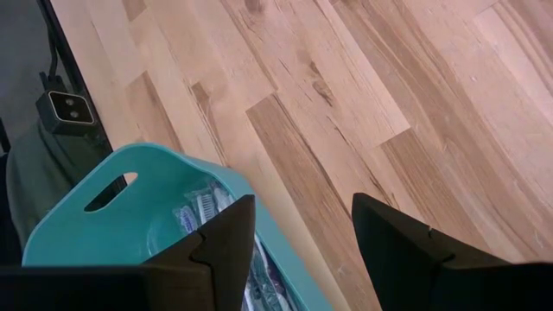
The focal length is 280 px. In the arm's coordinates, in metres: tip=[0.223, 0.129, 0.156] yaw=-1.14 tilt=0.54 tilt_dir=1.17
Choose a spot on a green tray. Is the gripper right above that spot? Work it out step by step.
Green tray: pixel (95, 217)
Going straight down, the gripper lands at: (360, 180)
Offset right in the image ≈ -0.223 m
Offset up in the image ≈ -0.035 m
Image right, in the arm's axes = (cos(yaw), sin(yaw)) = (cos(-1.14), sin(-1.14)) = (0.418, -0.909)
Image up, in the arm's axes = (-sin(yaw), cos(yaw)) = (0.909, 0.418)
Move = offset right × image right + offset up × image up = -0.223 × (0.418, -0.909) + (-0.035) × (0.909, 0.418) = (-0.125, 0.188) m
New position = tip + move = (0.223, 0.129) + (-0.125, 0.188) = (0.098, 0.317) m
Length of the move = √((-0.125)² + 0.188²) = 0.226 m
Lined up (within 0.02 m)? 0.226 ≥ 0.02, so no
